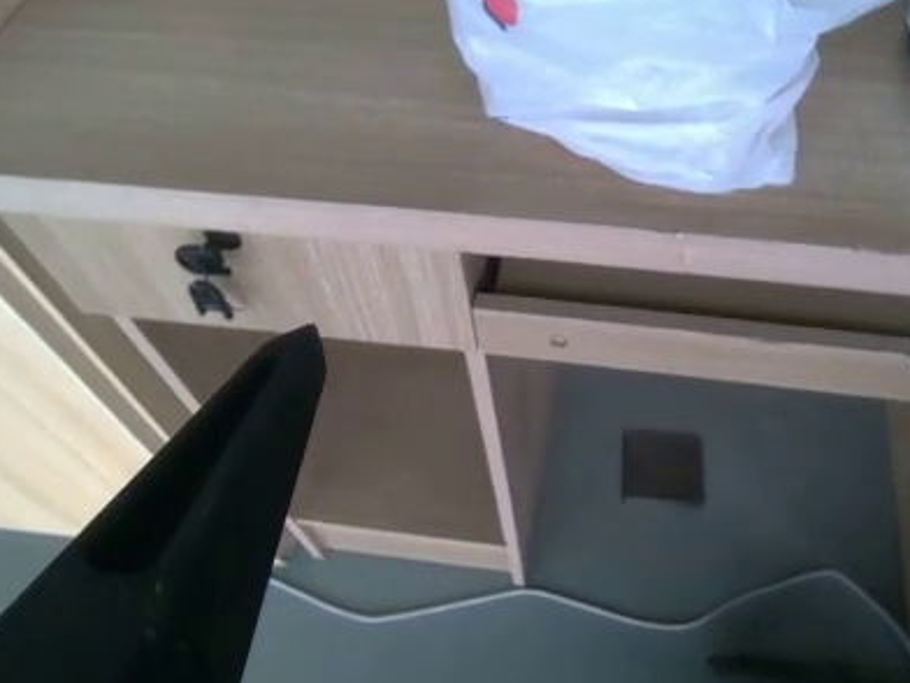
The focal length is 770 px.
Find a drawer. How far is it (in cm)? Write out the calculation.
Pixel: (384, 293)
Edge pixels: (41, 263), (468, 302)
Size in the image = sqrt((468 - 41)^2 + (302 - 263)^2) = 429 px
Actual size ≈ 29.4 cm
Distance = focal length * actual size / size in the image = 770 * 29.4 / 429 = 52.8 cm
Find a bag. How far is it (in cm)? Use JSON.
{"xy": [641, 54], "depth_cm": 33.0}
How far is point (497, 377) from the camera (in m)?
0.62
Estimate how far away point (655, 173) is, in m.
0.38
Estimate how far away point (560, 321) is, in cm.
48.9
